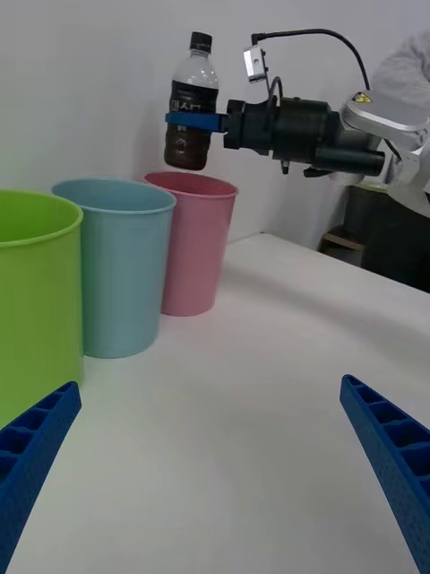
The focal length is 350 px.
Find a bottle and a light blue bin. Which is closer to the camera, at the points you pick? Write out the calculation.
Bottle: at (190, 103), depth ~ 45.9 cm
Light blue bin: at (117, 265), depth ~ 39.6 cm
Compare the depths: 39.6 < 45.9
Closer: light blue bin
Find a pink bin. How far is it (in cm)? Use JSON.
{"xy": [198, 243], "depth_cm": 52.0}
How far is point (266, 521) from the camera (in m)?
0.312
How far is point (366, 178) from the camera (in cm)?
43.4
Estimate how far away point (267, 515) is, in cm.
31.7
